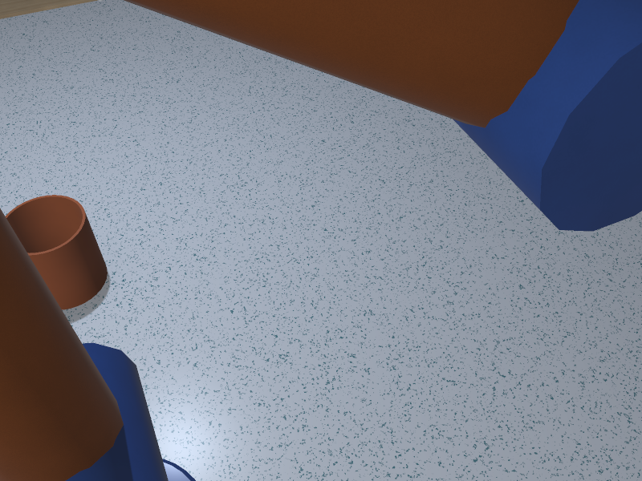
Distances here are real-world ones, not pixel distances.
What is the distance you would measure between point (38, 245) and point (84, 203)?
11.0cm

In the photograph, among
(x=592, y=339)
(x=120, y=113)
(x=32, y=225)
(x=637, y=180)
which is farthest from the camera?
(x=120, y=113)

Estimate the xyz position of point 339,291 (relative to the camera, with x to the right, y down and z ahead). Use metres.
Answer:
(0.022, 0.058, 0.745)

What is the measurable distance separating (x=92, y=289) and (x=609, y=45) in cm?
64.0

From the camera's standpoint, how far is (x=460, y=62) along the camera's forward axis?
8.96 inches

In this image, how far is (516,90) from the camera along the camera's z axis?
24.4 cm

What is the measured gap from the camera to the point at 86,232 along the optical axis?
27.61 inches

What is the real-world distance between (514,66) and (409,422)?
1.529 ft

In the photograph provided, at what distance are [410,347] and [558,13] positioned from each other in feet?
1.641

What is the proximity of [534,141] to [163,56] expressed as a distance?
0.960m

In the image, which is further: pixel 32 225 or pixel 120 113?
pixel 120 113

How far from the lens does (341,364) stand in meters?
0.678

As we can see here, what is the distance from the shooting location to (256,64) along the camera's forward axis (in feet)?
3.523

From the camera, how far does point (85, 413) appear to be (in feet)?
1.167

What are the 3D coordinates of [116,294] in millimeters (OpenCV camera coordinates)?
(-234, 62, 747)

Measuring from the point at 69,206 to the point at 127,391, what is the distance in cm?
36.2

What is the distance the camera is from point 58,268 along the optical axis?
68.7 centimetres

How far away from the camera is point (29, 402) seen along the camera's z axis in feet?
1.030

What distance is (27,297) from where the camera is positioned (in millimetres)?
295

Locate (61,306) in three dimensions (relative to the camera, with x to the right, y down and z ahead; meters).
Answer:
(-0.290, 0.074, 0.728)

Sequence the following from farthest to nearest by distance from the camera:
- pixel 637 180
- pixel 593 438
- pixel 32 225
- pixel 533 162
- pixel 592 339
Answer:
pixel 32 225 → pixel 592 339 → pixel 593 438 → pixel 637 180 → pixel 533 162

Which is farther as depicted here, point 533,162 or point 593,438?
point 593,438
